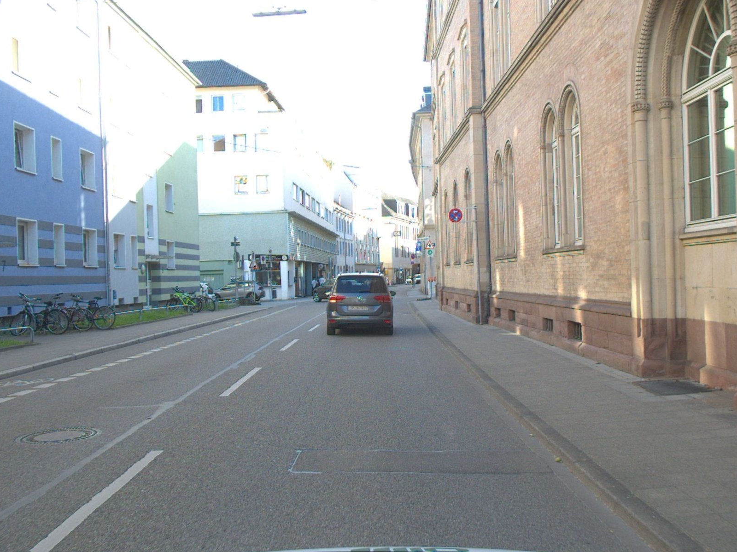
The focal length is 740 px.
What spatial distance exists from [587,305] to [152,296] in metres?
26.9

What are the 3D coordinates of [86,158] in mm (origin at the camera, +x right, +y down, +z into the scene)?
(-10612, -4217, 27981)

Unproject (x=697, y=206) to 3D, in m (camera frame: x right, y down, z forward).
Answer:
(4.27, -0.86, 9.62)

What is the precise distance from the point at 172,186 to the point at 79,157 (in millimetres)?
10998

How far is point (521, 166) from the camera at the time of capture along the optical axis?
17.1 m

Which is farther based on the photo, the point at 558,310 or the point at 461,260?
the point at 461,260

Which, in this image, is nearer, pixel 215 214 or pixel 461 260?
pixel 461 260

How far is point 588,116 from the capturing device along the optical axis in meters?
12.2

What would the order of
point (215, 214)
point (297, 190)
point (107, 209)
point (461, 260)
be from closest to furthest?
point (461, 260) < point (107, 209) < point (215, 214) < point (297, 190)

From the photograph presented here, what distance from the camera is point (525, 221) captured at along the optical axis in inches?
669

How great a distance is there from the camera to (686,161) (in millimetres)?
9622

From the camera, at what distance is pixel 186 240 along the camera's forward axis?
131ft

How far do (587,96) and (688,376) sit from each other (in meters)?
4.94

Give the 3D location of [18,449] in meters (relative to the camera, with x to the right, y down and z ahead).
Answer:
(-3.18, 1.51, 6.78)

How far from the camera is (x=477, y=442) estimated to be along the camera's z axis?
6.93 meters

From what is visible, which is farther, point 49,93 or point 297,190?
point 297,190

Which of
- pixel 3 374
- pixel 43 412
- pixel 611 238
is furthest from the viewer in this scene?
pixel 3 374

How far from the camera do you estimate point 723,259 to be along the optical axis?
8.73 meters

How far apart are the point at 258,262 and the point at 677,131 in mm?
48812

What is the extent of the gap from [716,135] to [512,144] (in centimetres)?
936

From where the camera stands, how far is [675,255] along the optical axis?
380 inches

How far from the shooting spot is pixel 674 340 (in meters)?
9.64

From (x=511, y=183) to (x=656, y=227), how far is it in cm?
944
